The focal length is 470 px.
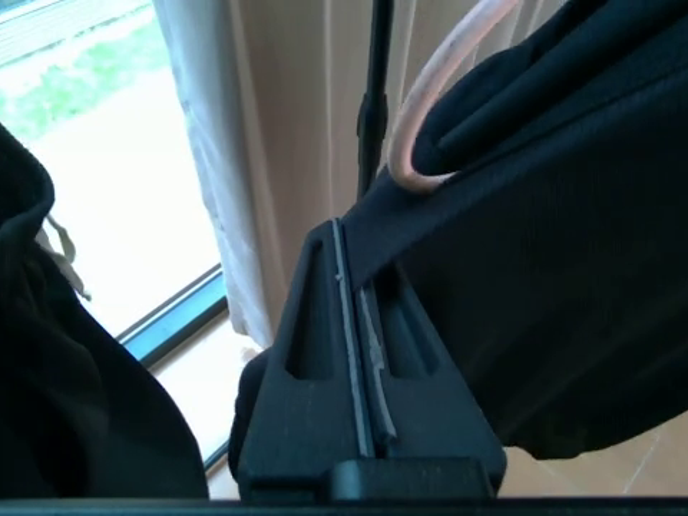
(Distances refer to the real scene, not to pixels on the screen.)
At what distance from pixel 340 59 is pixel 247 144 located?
179 millimetres

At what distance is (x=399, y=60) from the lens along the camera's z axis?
0.79 meters

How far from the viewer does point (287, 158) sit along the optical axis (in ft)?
2.49

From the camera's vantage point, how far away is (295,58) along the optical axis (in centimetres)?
62.5

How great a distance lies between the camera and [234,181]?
690 millimetres

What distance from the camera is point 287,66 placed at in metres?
0.63

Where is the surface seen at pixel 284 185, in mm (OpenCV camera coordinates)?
(-105, -125, 806)

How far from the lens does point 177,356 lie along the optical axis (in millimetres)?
1265

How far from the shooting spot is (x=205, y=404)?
1190 mm

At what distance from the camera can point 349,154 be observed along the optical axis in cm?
82.8

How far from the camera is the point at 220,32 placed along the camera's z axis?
1.624 feet

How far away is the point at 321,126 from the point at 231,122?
0.18 m

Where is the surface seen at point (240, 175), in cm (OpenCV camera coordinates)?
(-15.4, -12.1, 68.0)

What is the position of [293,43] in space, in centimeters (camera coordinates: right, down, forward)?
(-6.8, -28.1, 60.9)
